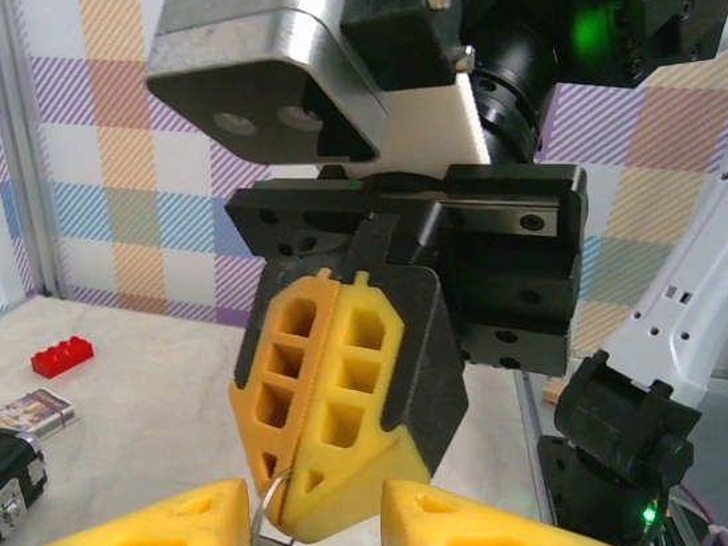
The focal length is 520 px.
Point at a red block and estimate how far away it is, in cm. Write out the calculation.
Position in the image: (57, 359)
Edges: (34, 370), (89, 343)
Apparent size = √((89 - 34)² + (370 - 343)²) = 61 px
Actual size ≈ 6.9 cm
Depth = focal length × actual size / apparent size = 520 × 6.9 / 61 = 58.8 cm
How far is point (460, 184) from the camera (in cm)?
13.7
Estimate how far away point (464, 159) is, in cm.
13.8
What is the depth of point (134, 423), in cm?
54.4
